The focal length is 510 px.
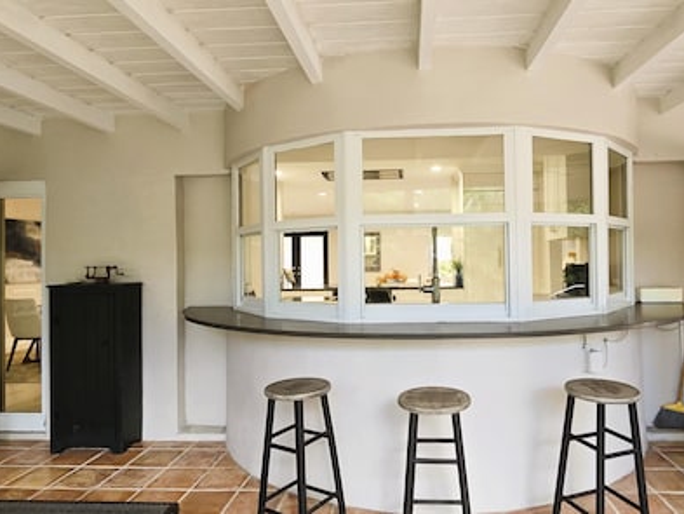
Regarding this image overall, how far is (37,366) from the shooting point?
4.05m

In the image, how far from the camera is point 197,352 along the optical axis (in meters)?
3.95

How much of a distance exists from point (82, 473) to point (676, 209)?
4.36 meters

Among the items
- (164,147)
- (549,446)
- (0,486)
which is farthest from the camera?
(164,147)

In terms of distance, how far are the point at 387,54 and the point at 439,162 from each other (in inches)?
26.3

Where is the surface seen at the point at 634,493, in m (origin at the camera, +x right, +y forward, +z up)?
(1.59, 2.67, -1.29)

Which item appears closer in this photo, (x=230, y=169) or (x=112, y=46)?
(x=112, y=46)

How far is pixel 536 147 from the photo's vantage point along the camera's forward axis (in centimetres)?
288

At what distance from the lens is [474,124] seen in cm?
280

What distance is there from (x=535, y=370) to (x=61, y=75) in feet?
10.5

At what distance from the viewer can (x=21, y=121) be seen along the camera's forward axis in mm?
3816

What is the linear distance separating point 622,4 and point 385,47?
1181 mm

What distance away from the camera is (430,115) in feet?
9.17

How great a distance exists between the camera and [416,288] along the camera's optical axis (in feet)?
9.56

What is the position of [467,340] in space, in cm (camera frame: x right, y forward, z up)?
(65, 260, -43)

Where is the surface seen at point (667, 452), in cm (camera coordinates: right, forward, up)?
(213, 318, -127)

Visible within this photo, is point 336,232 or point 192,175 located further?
point 192,175

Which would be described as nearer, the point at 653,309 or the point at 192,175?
the point at 653,309

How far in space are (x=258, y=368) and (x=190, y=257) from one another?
1.30 m

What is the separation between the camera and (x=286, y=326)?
2.83 m

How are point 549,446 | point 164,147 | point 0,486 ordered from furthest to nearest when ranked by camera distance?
point 164,147 → point 0,486 → point 549,446

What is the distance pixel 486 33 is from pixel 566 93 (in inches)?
23.9

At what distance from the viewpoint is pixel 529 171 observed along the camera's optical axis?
2830 mm
